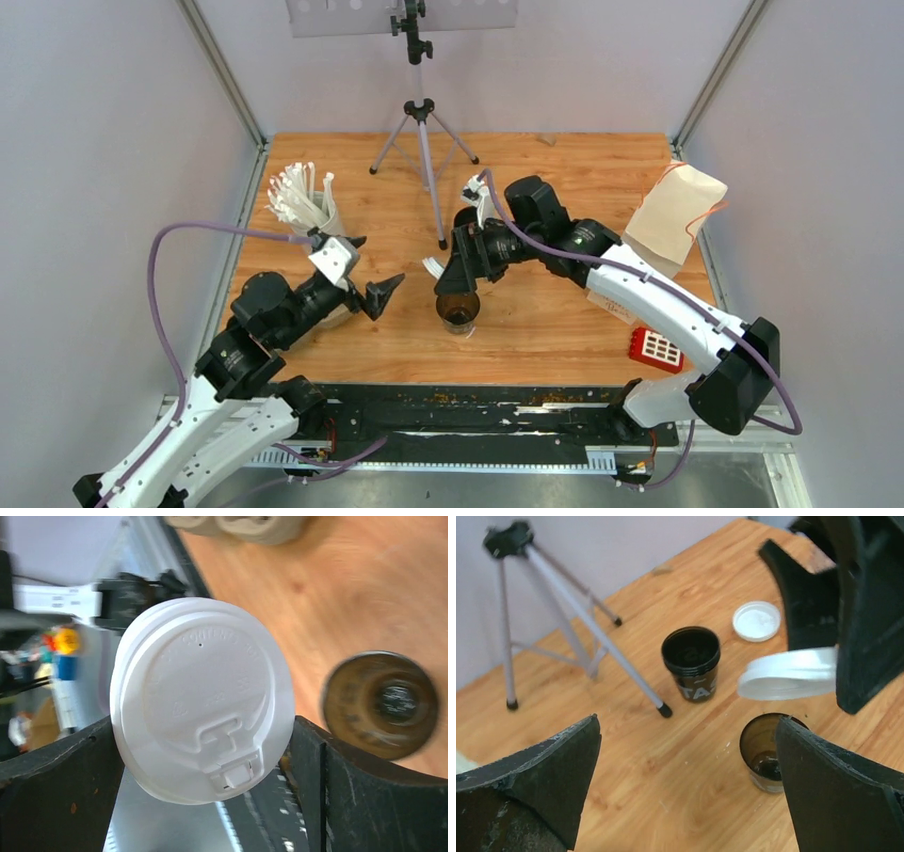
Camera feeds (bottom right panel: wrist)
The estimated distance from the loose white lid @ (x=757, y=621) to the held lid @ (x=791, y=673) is 45.4 centimetres.
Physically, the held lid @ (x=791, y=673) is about 6.1 centimetres in length.
